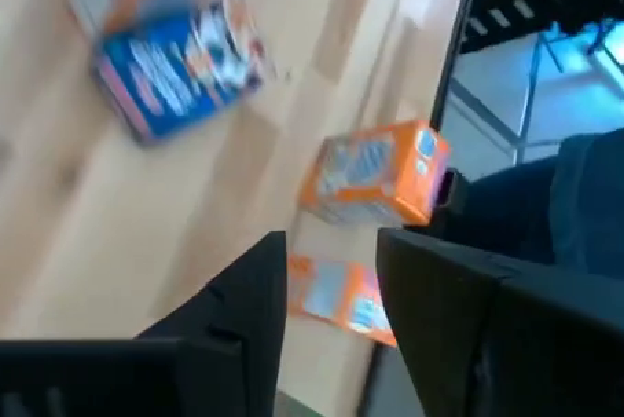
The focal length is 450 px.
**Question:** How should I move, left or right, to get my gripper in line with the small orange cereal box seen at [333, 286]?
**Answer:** right

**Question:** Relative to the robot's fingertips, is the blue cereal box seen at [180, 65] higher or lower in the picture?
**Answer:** higher

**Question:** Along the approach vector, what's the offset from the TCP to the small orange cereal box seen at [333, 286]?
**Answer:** approx. 16.4 cm

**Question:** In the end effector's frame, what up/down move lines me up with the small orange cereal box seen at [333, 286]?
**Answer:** down 12.2 cm

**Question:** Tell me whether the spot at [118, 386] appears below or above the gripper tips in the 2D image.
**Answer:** below

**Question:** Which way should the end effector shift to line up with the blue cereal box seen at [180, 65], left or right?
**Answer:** left

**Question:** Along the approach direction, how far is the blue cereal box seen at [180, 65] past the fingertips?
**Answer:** approx. 22.7 cm

